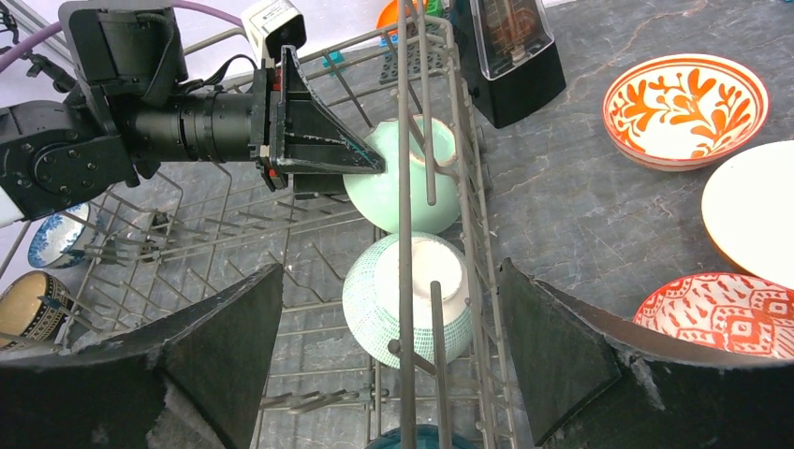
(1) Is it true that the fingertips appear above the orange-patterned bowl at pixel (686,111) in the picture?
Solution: No.
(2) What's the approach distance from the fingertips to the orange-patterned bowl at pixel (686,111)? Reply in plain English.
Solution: Ignoring sideways offset, the orange-patterned bowl at pixel (686,111) is ahead of the fingertips along the gripper's axis by 23 centimeters.
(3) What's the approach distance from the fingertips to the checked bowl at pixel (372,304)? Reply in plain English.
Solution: Ignoring sideways offset, the checked bowl at pixel (372,304) is ahead of the fingertips along the gripper's axis by 6 centimeters.
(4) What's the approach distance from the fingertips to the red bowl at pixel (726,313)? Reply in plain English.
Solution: Ignoring sideways offset, the red bowl at pixel (726,313) is ahead of the fingertips along the gripper's axis by 5 centimeters.
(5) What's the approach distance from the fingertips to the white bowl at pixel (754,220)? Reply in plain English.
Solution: Ignoring sideways offset, the white bowl at pixel (754,220) is ahead of the fingertips along the gripper's axis by 10 centimeters.
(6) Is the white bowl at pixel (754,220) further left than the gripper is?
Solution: No
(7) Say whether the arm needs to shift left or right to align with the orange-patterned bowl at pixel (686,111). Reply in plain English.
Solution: With the gripper as reference, the orange-patterned bowl at pixel (686,111) sits to the right.
